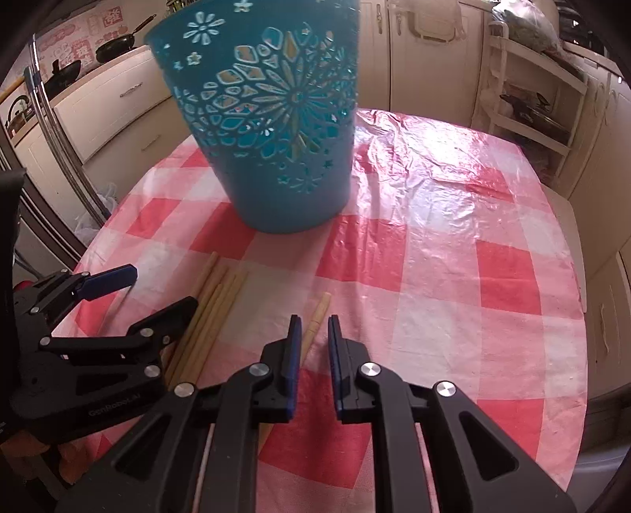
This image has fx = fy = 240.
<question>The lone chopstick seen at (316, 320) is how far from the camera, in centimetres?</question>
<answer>13.6 cm</answer>
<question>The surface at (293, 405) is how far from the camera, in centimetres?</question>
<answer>6.8 cm</answer>
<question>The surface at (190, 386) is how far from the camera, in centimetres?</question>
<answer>6.7 cm</answer>
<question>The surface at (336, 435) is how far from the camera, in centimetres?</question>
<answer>9.7 cm</answer>
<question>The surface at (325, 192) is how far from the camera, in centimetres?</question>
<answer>15.6 cm</answer>
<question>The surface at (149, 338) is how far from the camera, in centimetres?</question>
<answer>9.6 cm</answer>
